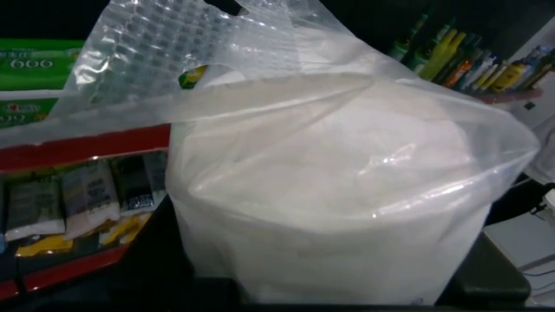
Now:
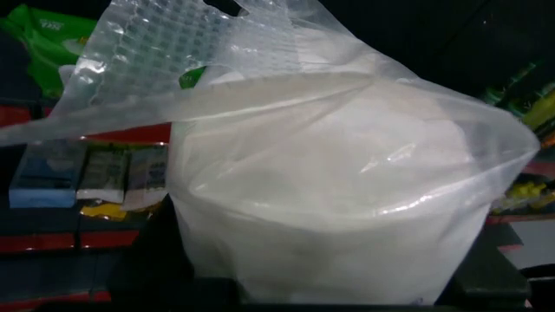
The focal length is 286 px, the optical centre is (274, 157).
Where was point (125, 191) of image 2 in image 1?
[65, 219]
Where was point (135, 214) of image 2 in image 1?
[84, 239]
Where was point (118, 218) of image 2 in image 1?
[64, 249]
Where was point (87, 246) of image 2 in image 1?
[35, 288]
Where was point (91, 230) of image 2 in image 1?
[34, 270]
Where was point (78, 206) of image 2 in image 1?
[12, 249]
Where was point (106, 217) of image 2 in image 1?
[49, 252]
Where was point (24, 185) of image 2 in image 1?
out of view
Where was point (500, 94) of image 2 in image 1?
[406, 46]
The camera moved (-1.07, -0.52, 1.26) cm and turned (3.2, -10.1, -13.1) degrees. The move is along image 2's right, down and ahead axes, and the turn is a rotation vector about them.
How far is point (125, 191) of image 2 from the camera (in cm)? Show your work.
Match in image 1: (65, 219)
Lens distortion: small
Corrected for the turn = (65, 219) rotated by (-3.2, 10.1, 13.1) degrees = (123, 189)
Shift in x = 123 − 125 = -2 px, too small to triangulate
Depth by eye ≈ 69.9 cm
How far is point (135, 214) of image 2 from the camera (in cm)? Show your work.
Match in image 1: (84, 239)
Lens distortion: small
Corrected for the turn = (84, 239) rotated by (-3.2, 10.1, 13.1) degrees = (134, 211)
Shift in y = 211 − 214 = -3 px, too small to triangulate
Depth by eye ≈ 70.1 cm
